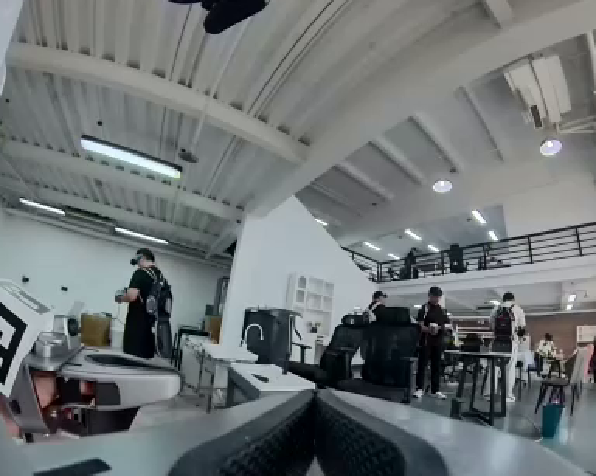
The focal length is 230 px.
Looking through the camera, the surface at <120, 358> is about 203 millimeters away.
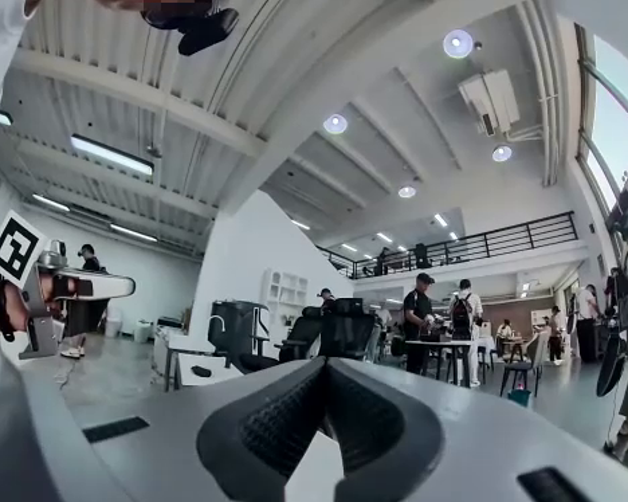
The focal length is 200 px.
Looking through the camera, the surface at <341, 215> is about 9754 millimeters away.
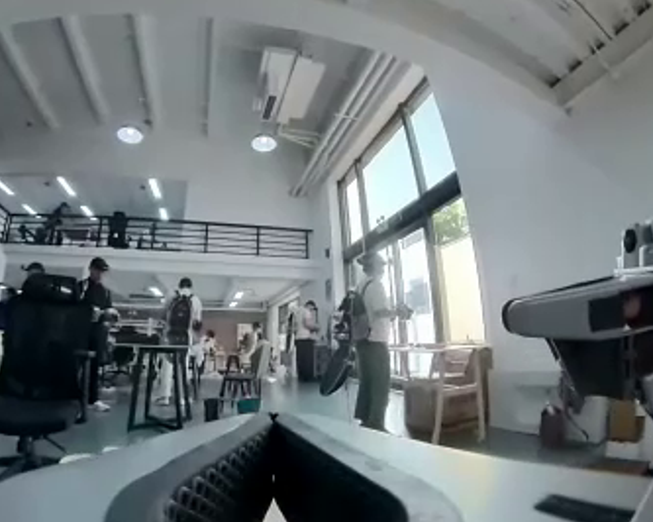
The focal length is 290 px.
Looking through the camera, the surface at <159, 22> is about 4071 millimeters away.
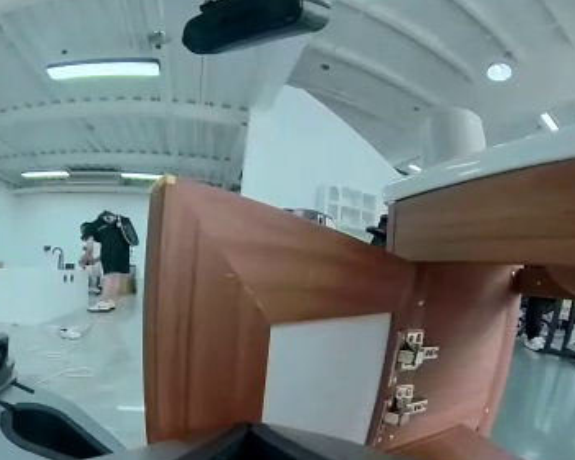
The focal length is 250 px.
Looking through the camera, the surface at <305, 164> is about 4081 millimeters away.
